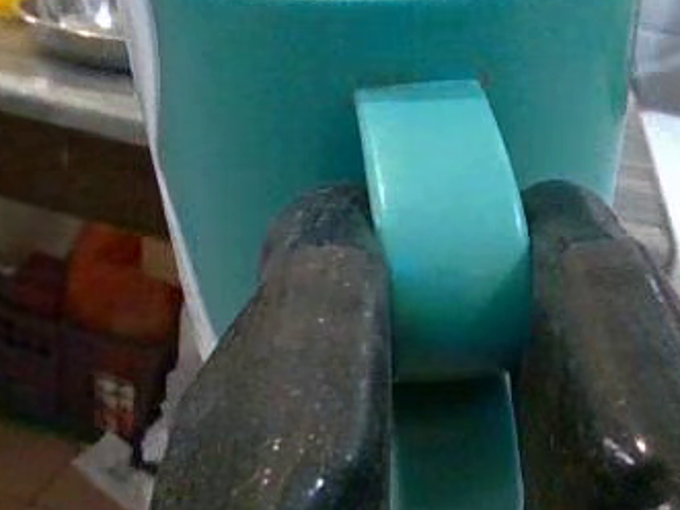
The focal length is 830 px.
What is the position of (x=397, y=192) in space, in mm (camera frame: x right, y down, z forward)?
(6, -6, 82)

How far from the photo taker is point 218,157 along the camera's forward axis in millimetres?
111

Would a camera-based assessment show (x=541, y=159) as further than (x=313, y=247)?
Yes

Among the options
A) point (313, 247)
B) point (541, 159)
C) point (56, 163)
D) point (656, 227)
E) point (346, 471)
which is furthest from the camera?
point (56, 163)

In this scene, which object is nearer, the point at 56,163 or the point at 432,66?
the point at 432,66

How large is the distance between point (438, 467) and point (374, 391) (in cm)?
3.3

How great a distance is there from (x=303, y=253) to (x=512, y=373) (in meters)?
0.024

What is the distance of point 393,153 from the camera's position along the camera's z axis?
0.279 feet

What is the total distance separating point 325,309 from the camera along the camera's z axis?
0.069m

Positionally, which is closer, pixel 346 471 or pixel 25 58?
pixel 346 471

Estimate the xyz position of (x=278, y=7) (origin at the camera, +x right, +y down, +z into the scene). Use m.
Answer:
(-0.007, -0.027, 0.089)

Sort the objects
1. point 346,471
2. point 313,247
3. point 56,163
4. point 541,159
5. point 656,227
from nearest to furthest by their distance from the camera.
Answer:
point 346,471 → point 313,247 → point 541,159 → point 656,227 → point 56,163

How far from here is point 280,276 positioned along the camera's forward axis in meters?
0.075

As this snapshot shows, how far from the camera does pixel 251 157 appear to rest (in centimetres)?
10.6

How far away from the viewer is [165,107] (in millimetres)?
114

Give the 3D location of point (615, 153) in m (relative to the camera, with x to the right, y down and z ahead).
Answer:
(0.042, -0.016, 0.124)

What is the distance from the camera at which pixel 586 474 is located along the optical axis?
0.061 meters

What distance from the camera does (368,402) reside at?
0.062m

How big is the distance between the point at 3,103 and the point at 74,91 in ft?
0.142

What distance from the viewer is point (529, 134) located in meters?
0.101

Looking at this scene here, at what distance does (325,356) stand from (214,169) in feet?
0.178
